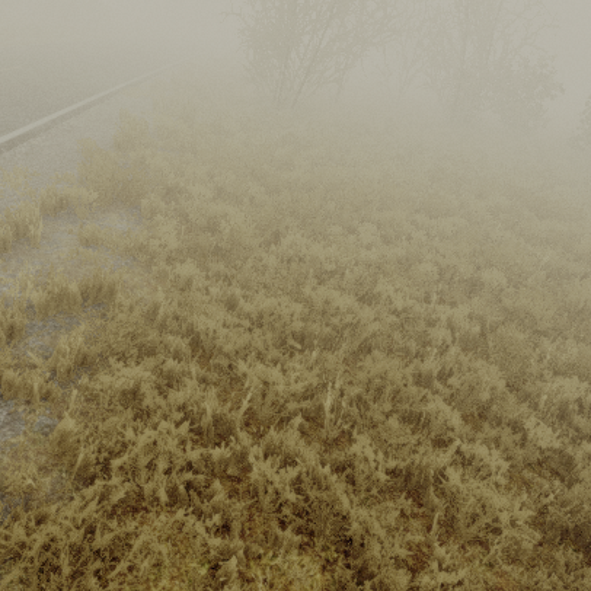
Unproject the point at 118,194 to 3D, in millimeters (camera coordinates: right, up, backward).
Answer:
(-3030, 1739, -7591)

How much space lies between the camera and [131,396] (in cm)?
427

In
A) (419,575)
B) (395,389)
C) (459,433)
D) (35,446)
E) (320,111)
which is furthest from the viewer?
(320,111)

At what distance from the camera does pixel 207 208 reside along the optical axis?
779 centimetres

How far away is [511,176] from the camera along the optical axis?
47.7ft

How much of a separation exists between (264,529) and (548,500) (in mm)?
2438

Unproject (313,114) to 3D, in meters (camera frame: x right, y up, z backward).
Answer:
(0.71, 7.64, -19.23)

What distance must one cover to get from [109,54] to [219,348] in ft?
85.2

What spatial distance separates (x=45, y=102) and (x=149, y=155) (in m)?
5.41

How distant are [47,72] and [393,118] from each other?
586 inches

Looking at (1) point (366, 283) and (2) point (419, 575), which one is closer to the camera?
(2) point (419, 575)

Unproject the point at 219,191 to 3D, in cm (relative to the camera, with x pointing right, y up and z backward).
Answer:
(-161, 218, -943)

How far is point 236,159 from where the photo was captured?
11.0 metres

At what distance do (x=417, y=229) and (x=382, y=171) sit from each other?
3556 millimetres

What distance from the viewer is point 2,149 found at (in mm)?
8733

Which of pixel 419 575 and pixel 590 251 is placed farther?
pixel 590 251

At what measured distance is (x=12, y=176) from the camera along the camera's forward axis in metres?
7.61

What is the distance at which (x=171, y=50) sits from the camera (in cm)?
3427

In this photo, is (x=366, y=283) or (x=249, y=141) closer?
(x=366, y=283)

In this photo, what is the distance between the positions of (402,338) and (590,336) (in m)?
2.50

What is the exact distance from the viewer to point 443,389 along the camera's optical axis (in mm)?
5200

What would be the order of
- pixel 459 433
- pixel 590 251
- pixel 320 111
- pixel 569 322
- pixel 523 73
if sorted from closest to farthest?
pixel 459 433, pixel 569 322, pixel 590 251, pixel 320 111, pixel 523 73

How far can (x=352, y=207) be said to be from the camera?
9.50m
